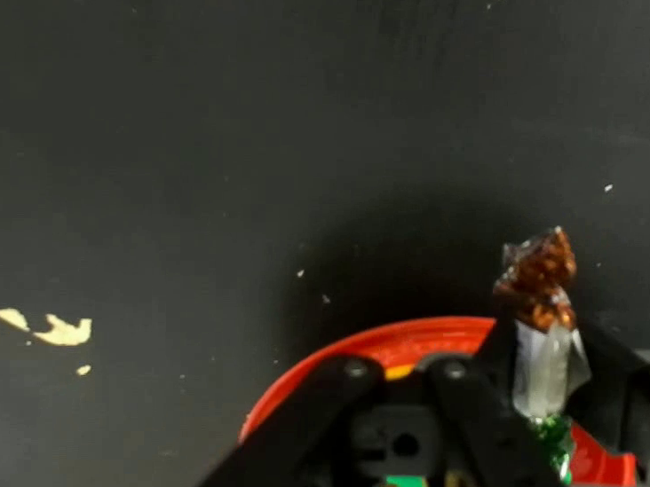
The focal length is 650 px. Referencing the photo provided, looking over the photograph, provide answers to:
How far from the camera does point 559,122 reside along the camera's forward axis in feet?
0.773

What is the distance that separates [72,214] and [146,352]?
0.074 metres

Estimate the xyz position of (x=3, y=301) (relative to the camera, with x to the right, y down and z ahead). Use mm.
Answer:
(-136, 25, 301)

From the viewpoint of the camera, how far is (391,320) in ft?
0.952

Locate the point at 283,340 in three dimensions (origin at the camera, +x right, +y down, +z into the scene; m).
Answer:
(-0.018, 0.044, 0.301)

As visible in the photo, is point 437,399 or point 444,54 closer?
point 437,399

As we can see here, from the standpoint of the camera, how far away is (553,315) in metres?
0.144

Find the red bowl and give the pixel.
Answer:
[408, 337]

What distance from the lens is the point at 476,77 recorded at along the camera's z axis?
0.229 m

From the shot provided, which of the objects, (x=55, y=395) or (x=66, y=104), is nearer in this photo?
(x=66, y=104)

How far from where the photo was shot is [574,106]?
232 mm

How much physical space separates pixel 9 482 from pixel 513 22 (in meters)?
0.342

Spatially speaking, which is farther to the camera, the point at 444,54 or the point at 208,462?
the point at 208,462

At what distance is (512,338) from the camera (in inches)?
5.58

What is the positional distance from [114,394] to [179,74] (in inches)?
6.55

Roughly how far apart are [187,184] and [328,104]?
6.5cm

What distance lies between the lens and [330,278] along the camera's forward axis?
11.06 inches

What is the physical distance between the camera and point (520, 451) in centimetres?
9.1
